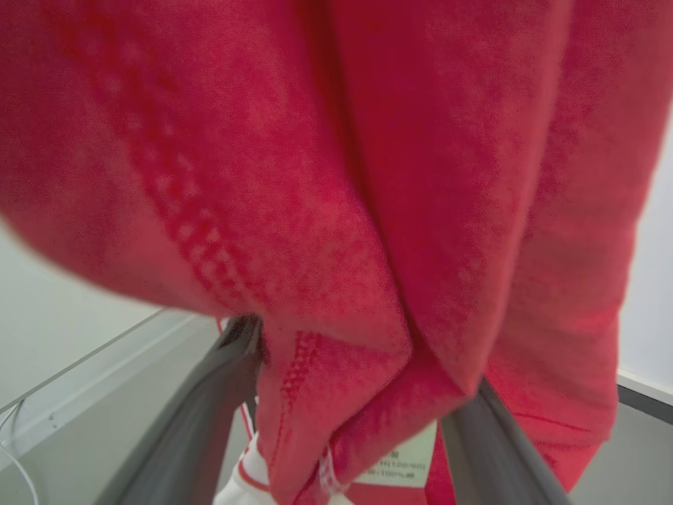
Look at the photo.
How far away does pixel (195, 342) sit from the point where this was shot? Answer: 762 mm
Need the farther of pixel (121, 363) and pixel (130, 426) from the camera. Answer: pixel (121, 363)
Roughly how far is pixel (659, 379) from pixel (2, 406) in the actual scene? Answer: 1061 mm
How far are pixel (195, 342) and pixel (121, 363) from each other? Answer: 146 mm
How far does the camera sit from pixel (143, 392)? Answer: 644 mm
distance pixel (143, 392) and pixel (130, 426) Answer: 82 mm
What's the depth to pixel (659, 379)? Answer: 523 mm
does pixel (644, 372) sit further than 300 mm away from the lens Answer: yep
